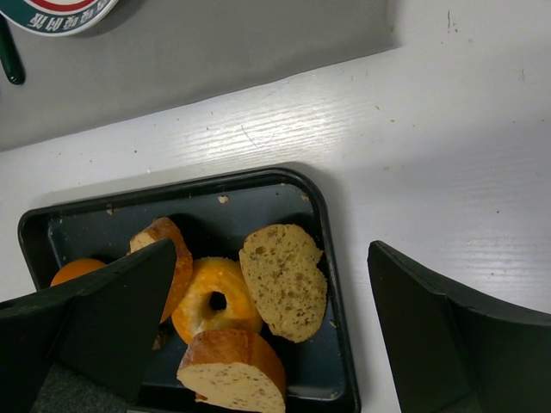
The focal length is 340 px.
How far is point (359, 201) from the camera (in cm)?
25.6
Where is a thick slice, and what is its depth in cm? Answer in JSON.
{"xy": [164, 228], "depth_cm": 28.5}
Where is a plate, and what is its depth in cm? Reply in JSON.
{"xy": [45, 17], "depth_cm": 27.9}
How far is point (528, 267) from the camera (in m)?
0.231
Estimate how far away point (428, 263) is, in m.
0.252
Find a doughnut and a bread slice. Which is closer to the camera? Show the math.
Doughnut: at (217, 303), depth ≈ 30.5 cm
Bread slice: at (280, 255), depth ≈ 25.4 cm
Depths: 25.4 < 30.5
Answer: bread slice
